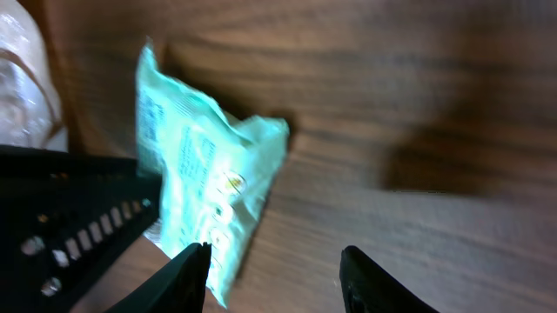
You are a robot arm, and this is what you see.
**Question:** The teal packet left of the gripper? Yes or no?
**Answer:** yes

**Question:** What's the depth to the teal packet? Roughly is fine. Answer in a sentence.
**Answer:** The estimated depth of the teal packet from the camera is 12cm.

